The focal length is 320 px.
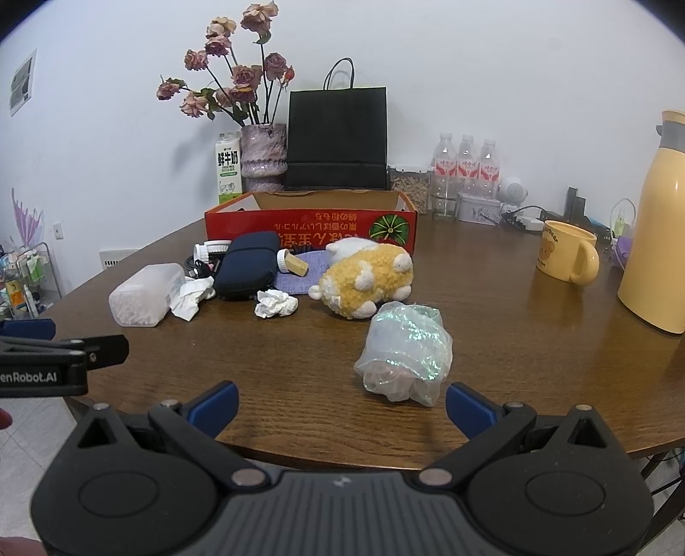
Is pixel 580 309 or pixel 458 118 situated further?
pixel 458 118

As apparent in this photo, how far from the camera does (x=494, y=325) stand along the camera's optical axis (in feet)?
0.997

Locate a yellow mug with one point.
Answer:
[565,250]

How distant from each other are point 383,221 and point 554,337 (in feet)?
0.920

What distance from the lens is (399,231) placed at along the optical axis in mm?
451

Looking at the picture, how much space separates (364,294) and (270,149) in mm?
647

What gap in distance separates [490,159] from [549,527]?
2.952 ft

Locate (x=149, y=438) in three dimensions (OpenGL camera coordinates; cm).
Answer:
(-5.5, -3.7, -7.3)

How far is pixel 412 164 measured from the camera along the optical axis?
2.665ft

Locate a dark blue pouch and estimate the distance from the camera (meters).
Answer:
[248,265], 0.352 meters

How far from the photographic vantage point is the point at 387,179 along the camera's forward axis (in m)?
0.743

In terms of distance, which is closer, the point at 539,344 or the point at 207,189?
the point at 539,344

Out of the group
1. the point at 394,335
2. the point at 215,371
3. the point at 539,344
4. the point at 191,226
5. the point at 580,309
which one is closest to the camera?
the point at 394,335

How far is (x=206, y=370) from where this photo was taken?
0.792ft

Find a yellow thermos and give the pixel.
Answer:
[659,223]

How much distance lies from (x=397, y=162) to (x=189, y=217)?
2.382 feet

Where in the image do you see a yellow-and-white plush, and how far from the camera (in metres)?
[368, 278], 0.287 metres

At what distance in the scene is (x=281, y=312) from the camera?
311 mm

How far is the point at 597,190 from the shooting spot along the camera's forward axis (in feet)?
2.323

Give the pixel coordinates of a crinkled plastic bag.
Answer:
(405, 351)

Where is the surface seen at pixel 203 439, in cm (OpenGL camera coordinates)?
(-3.4, -3.2, -6.8)

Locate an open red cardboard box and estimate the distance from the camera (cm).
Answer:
(313, 227), 45.7 cm

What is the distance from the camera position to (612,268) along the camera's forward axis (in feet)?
1.623
